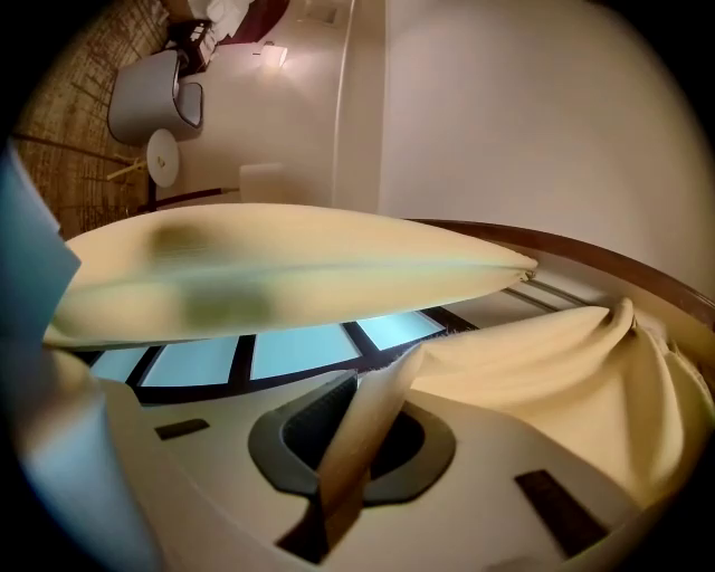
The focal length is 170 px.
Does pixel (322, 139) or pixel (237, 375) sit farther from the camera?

pixel (322, 139)

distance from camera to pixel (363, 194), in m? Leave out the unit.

1.87

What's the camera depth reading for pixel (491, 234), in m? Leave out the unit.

0.51

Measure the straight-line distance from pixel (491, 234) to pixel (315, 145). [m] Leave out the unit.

1.80

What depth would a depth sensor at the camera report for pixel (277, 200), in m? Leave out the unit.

1.35

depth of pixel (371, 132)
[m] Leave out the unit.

1.57

